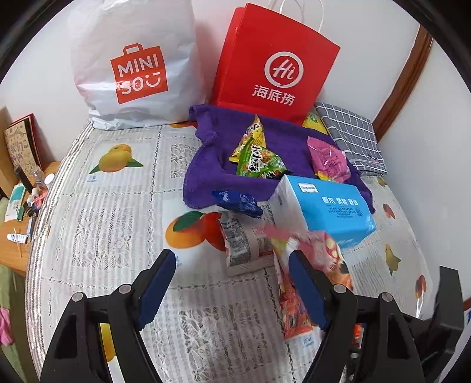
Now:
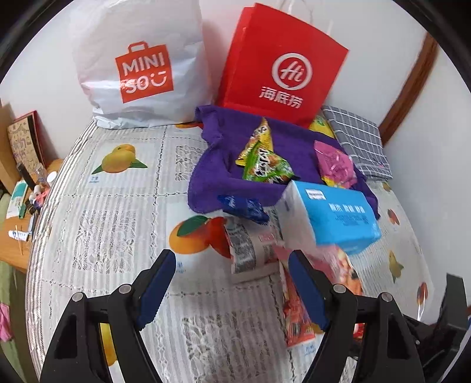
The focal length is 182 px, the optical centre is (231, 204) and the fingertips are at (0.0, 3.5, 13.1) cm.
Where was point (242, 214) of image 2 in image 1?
[236, 207]
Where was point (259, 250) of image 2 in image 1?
[254, 243]
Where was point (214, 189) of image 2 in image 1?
[208, 186]
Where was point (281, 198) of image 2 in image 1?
[275, 192]
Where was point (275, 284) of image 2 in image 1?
[271, 277]
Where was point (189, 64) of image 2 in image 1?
[183, 65]
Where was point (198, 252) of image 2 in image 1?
[194, 246]
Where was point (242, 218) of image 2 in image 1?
[236, 212]
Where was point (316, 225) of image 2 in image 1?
[309, 217]
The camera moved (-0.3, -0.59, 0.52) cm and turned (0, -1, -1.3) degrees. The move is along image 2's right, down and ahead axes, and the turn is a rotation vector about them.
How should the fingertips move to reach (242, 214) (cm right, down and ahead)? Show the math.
Same point in image 1: (236, 207)
Lens distortion: small
Corrected for the turn = (236, 207) rotated by (0, 1, 1.3) degrees = (239, 207)
Parallax in y = 207 - 214 = -7 px, too small to triangulate
Depth: about 18.3 cm
Right of the camera = (x - centre x) * depth / focal length = (242 - 231) * 18.3 / 182 = 1.1 cm
Down from the camera = (y - centre y) * depth / focal length = (214 - 204) * 18.3 / 182 = 1.0 cm
Offset = (right, down, depth) - fingertips = (1.1, 1.0, 18.3) - (0.0, 3.5, 13.1) = (1.1, -2.5, 5.2) cm
Would closing now pinch that exact spot? no
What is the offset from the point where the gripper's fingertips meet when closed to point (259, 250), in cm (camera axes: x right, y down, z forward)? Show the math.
Same point in image 1: (254, 243)
Lens distortion: small
Corrected for the turn = (254, 243) rotated by (0, 1, 1.3) degrees = (256, 244)
Parallax in y = 244 - 250 = -6 px, too small to triangulate
Depth: about 18.4 cm
Right of the camera = (x - centre x) * depth / focal length = (259 - 231) * 18.4 / 182 = 2.8 cm
Down from the camera = (y - centre y) * depth / focal length = (250 - 204) * 18.4 / 182 = 4.7 cm
Offset = (right, down, depth) - fingertips = (2.8, 4.7, 18.4) - (0.0, 3.5, 13.1) = (2.8, 1.2, 5.3) cm
Would closing now pinch that exact spot? no
